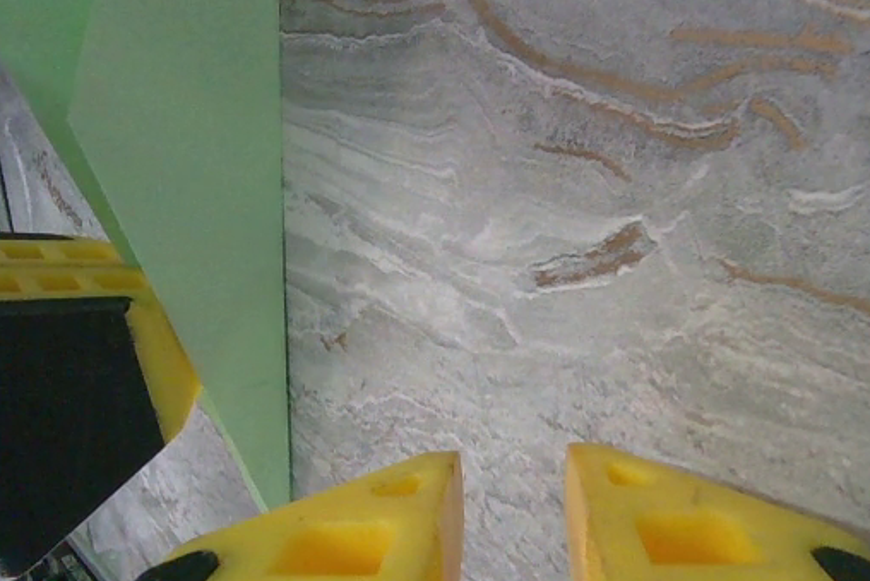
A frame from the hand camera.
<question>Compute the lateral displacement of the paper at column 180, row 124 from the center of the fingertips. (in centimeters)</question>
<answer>7.3 to the left</answer>
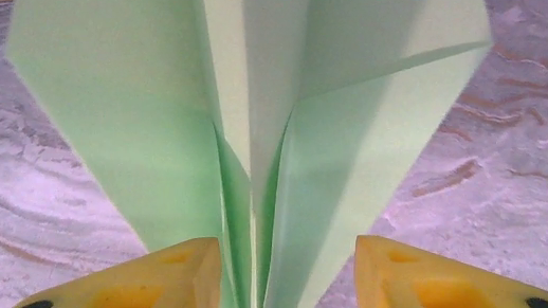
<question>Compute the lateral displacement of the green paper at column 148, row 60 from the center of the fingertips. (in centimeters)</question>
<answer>3.3 to the left</answer>
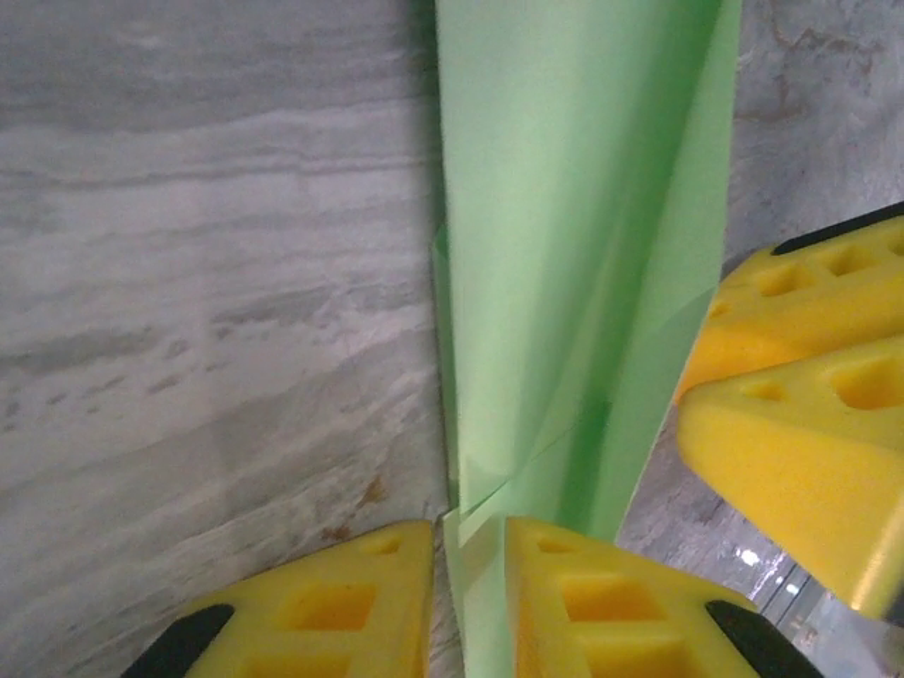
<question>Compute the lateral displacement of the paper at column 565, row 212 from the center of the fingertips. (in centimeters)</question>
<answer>1.6 to the right</answer>
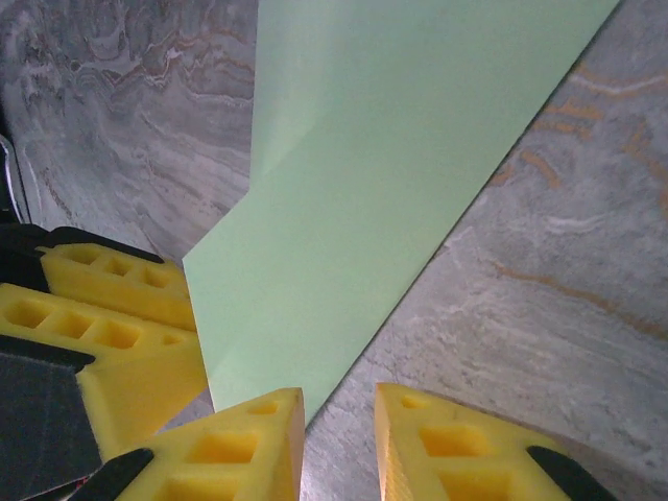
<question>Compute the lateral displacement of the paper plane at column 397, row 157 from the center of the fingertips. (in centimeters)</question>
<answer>1.3 to the right</answer>
